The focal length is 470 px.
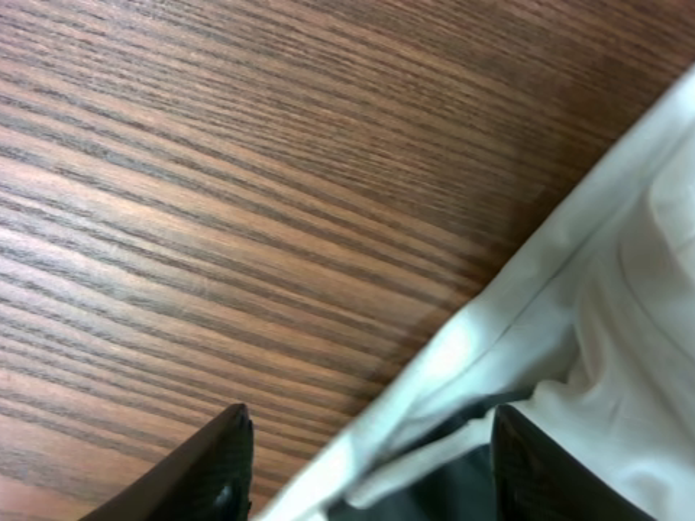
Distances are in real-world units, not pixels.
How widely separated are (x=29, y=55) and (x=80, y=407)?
3.99 inches

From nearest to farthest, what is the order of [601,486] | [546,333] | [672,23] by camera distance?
[601,486] < [672,23] < [546,333]

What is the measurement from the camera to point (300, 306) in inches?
5.39

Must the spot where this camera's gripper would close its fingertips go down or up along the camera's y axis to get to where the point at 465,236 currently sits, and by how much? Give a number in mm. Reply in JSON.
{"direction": "up", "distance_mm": 41}

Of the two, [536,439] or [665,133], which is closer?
[536,439]

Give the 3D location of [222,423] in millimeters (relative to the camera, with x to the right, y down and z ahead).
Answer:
(-22, 29, 84)

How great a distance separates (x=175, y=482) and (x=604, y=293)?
0.12 m

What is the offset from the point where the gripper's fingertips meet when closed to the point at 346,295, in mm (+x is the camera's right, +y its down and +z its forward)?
(-5, -24, 41)

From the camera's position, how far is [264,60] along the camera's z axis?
0.11m

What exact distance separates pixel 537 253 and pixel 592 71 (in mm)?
49

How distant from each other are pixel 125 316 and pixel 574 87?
5.32 inches

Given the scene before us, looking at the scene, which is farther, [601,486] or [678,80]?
[678,80]

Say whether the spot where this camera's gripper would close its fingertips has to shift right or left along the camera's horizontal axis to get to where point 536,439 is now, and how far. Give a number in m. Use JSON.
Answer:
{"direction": "right", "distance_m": 0.026}

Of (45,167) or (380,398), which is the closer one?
(45,167)

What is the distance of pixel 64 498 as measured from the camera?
167 mm

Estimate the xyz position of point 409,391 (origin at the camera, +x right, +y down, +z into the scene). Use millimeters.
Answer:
(20, 42, 149)

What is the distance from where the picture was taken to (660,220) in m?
0.12

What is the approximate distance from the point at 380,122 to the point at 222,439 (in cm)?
7.9

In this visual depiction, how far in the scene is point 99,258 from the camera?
130 mm

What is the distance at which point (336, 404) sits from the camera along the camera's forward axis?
0.499 ft

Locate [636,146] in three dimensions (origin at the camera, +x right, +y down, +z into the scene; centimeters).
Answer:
(7.6, -3.0, 11.8)

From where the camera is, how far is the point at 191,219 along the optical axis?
126 millimetres

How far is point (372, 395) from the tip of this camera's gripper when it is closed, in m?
0.06

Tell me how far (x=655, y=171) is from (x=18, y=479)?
22.0 cm

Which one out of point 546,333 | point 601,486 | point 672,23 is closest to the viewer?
point 601,486

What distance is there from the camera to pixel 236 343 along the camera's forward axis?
0.14 meters

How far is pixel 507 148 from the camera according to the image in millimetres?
119
